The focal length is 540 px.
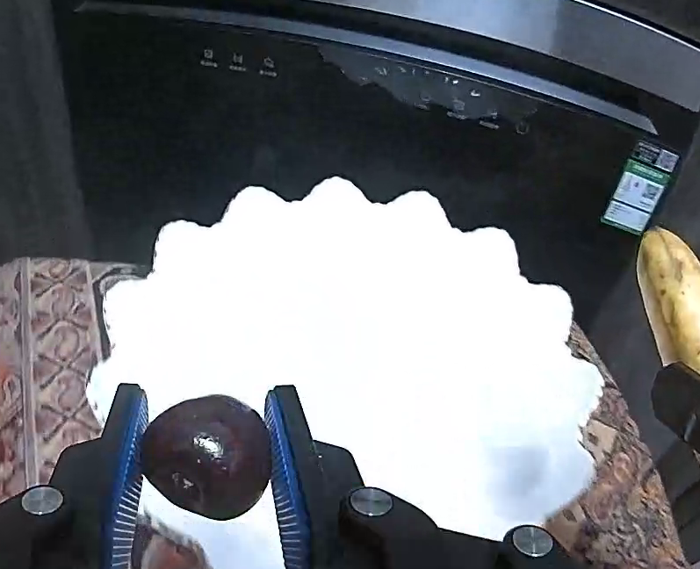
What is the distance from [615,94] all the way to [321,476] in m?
0.405

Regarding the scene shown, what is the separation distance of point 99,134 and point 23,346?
0.944 ft

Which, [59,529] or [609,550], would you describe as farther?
[609,550]

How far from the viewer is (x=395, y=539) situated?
7.1 cm

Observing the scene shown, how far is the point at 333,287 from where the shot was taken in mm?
373

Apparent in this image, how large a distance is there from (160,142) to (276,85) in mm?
148

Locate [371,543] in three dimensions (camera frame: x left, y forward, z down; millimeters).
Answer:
(-5, 73, 37)

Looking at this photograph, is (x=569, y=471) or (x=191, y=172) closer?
(x=569, y=471)

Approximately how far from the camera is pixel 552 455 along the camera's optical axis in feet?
0.926

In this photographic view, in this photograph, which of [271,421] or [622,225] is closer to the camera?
[271,421]

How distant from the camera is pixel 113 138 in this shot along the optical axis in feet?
1.684

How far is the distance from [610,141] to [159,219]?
474 millimetres

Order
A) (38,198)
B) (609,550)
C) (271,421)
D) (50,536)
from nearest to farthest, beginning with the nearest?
1. (50,536)
2. (271,421)
3. (609,550)
4. (38,198)

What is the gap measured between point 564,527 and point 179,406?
11.31 inches

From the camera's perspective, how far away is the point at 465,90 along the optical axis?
0.404 meters

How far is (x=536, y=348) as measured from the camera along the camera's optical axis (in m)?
0.334

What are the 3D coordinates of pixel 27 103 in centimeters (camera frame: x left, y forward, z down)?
(33.8, 48.2, -19.9)

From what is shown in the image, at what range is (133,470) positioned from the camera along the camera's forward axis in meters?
0.093

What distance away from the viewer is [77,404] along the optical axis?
29.9 cm

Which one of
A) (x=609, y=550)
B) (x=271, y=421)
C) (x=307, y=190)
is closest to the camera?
(x=271, y=421)

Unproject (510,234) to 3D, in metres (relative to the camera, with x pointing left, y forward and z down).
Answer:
(-0.151, 0.484, -0.044)

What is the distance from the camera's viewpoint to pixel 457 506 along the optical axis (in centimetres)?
28.9

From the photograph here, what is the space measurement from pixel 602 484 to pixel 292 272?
26.3cm
